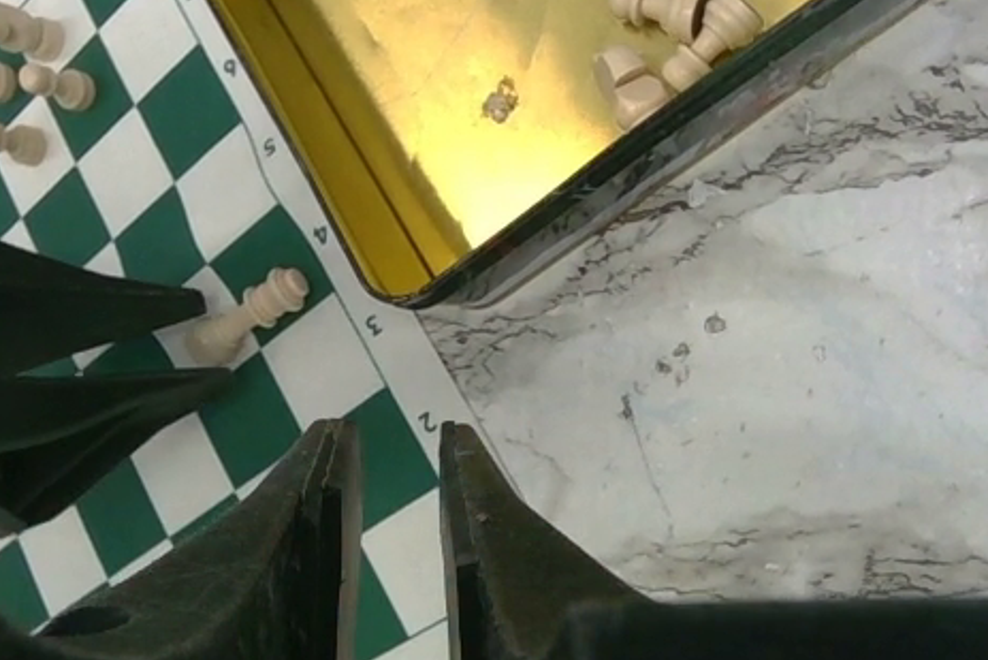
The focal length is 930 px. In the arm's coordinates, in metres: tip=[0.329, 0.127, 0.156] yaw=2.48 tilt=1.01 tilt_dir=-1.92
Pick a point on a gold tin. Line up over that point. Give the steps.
Gold tin: at (421, 24)
Going straight down, the gripper lands at: (623, 412)
Offset right in the image: about -0.060 m
Offset up in the image: about 0.123 m
Image right, in the arm's axes = (cos(yaw), sin(yaw)) = (cos(2.48), sin(2.48)) = (-0.789, 0.614)
Image up, in the arm's axes = (-sin(yaw), cos(yaw)) = (-0.614, -0.789)
Move = offset right * image right + offset up * image up = -0.060 * (-0.789, 0.614) + 0.123 * (-0.614, -0.789) = (-0.028, -0.134) m
Target = tip + move = (0.329, 0.127) + (-0.028, -0.134) = (0.301, -0.007) m
Length of the move = sqrt((-0.028)^2 + (-0.134)^2) = 0.137 m
Lined up to begin with (within 0.02 m)? 0.137 >= 0.02, so no
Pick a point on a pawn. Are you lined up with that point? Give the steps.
Pawn: at (62, 84)
Going straight down, the gripper lands at: (623, 412)
Offset right in the image: about -0.210 m
Offset up in the image: about 0.124 m
Image right, in the arm's axes = (cos(yaw), sin(yaw)) = (cos(2.48), sin(2.48)) = (-0.789, 0.614)
Image up, in the arm's axes = (-sin(yaw), cos(yaw)) = (-0.614, -0.789)
Move = offset right * image right + offset up * image up = -0.210 * (-0.789, 0.614) + 0.124 * (-0.614, -0.789) = (0.090, -0.227) m
Target = tip + move = (0.329, 0.127) + (0.090, -0.227) = (0.419, -0.100) m
Length of the move = sqrt(0.090^2 + (-0.227)^2) = 0.244 m
Lined up (within 0.02 m)? 0.244 >= 0.02, so no
